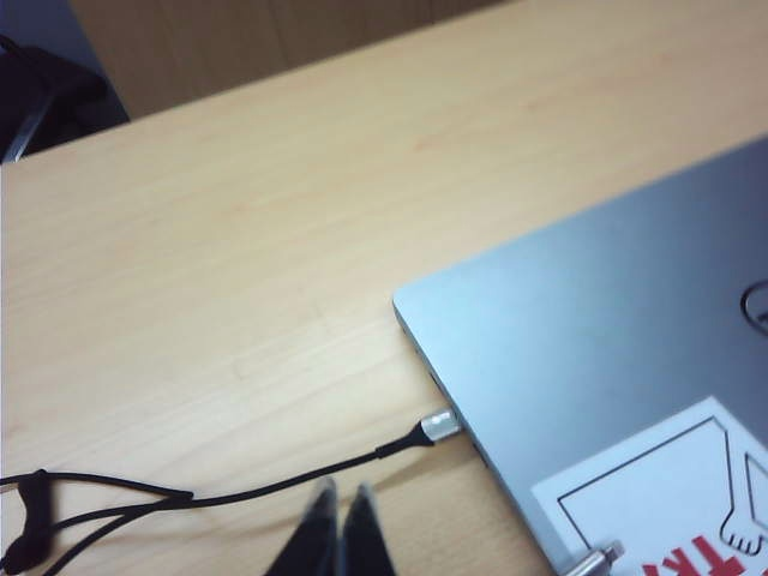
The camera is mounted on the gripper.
Operator: Is the laptop at (624, 360) beyond where the jaws end up after a 27 centimeters advance along their pointing direction?
Robot: No
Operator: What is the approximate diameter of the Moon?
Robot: The Moon is approximately 3,475 kilometres in diameter.
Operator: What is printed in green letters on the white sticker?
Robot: The letters are red, not green.
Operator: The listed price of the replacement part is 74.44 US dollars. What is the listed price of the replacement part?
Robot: 74.44 US dollars.
Operator: From the tips of the fingers, how far is it to the small silver metal plug at (439, 425)? (Unit: cm) A rough figure will do.
Robot: 16 centimeters
Operator: State the lateral offset of the laptop at (624, 360) with respect to the gripper tips. (Unit: cm) A rough figure will do.
Robot: 12 centimeters right
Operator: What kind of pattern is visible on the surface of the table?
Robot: The table surface has a light wood-grain pattern.
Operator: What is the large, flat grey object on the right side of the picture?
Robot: A closed laptop.
